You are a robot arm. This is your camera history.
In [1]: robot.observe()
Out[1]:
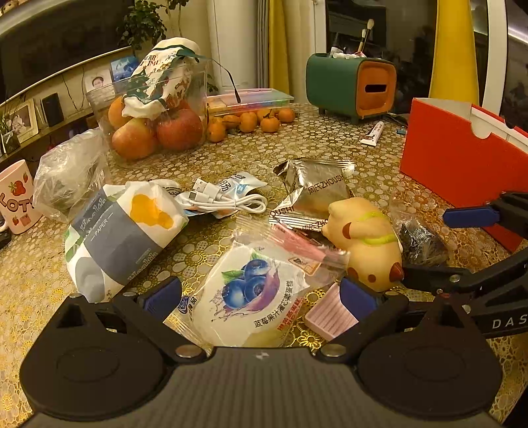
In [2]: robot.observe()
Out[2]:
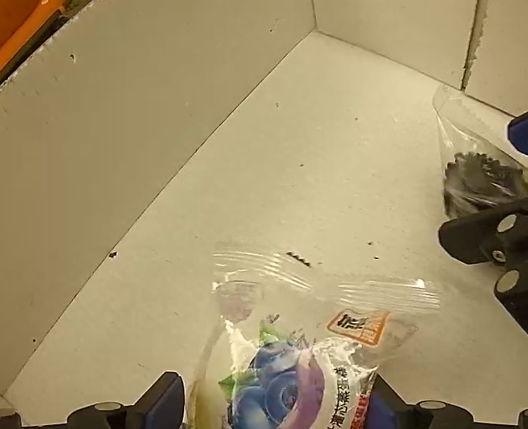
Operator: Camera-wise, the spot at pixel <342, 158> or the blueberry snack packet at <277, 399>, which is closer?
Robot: The blueberry snack packet at <277, 399>
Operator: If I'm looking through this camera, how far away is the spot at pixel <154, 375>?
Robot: 198 mm
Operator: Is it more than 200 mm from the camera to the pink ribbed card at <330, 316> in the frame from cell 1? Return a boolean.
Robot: False
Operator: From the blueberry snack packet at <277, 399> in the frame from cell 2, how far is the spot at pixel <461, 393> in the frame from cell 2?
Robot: 93 mm
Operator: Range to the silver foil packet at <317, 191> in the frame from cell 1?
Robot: 212 mm
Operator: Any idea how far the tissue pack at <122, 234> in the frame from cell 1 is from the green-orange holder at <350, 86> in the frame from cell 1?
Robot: 454 mm
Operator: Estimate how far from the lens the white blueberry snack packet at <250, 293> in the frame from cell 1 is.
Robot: 129 mm
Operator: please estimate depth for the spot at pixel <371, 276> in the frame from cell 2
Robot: 204 mm
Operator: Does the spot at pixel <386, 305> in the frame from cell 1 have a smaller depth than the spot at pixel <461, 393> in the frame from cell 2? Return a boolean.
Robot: True
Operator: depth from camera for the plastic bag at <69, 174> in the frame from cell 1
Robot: 250 mm
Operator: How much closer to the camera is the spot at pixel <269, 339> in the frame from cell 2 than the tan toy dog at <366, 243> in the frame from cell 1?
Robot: 24 mm
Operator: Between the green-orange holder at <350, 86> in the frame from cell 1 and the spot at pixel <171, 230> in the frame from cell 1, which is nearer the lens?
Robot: The spot at pixel <171, 230> in the frame from cell 1
